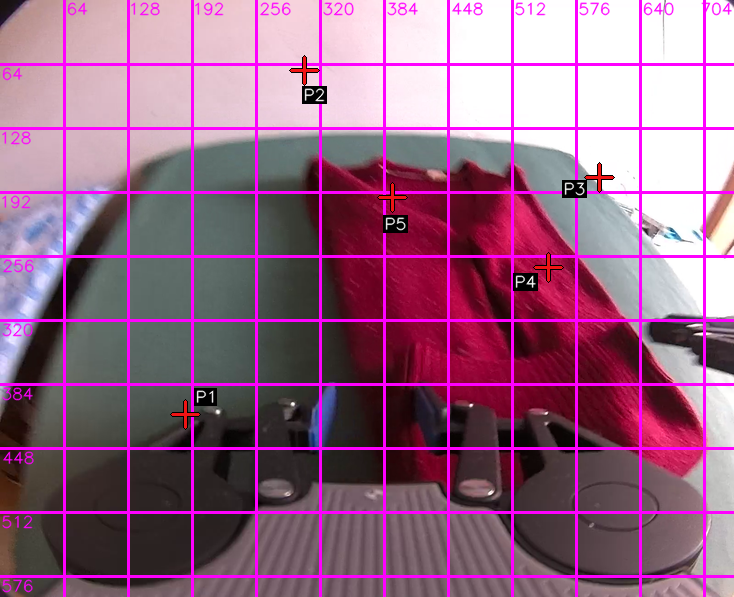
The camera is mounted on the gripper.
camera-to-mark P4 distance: 30 centimeters.
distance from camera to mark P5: 38 centimeters.
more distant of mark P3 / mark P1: Mark P3.
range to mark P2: 44 centimeters.
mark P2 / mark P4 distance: 45 centimeters.
